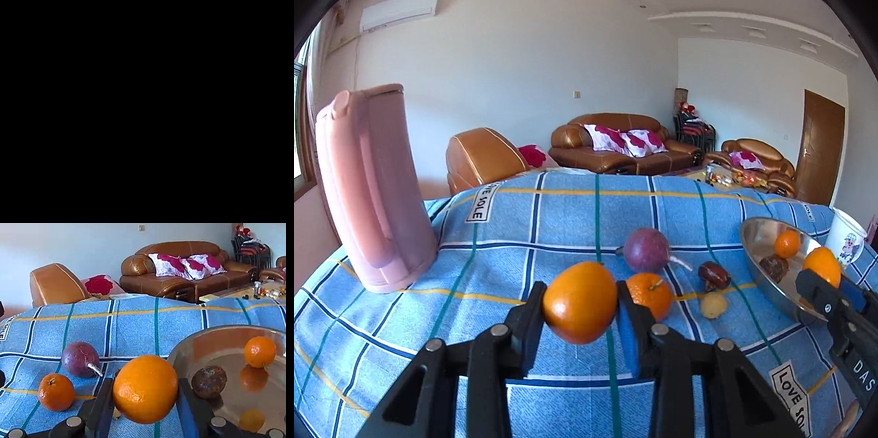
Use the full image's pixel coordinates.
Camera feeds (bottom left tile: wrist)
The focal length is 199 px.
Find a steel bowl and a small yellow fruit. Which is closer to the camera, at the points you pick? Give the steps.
Steel bowl: at (209, 335), depth: about 28.5 cm
Small yellow fruit: at (145, 390), depth: about 9.9 cm
Compare the depths: 9.9 < 28.5
Answer: small yellow fruit
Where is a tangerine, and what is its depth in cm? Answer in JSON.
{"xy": [259, 351], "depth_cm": 23.5}
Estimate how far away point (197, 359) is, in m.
0.268
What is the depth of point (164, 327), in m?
0.313
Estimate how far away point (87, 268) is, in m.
2.396
